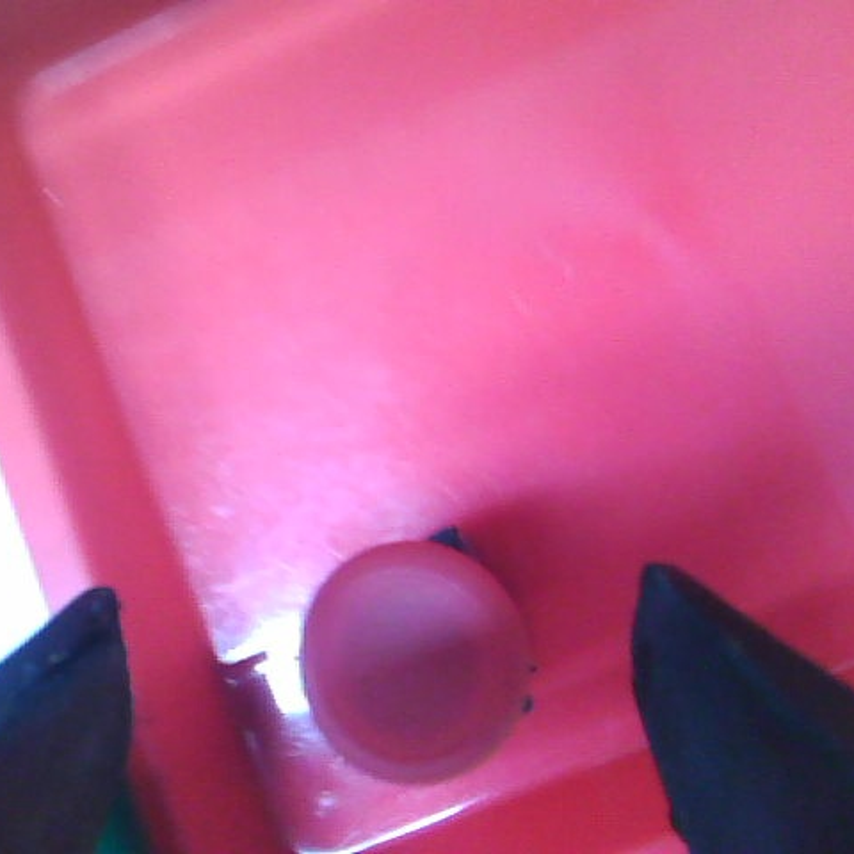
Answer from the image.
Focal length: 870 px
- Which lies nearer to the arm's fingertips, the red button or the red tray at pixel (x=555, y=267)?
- The fingertips lie closer to one of the red button and the red tray: the red button.
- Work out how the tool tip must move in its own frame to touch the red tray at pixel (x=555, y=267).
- The fingertips will meet the red tray at pixel (x=555, y=267) after a gripper-frame move of 0.042 m right, 0.026 m up and 0.121 m forward.
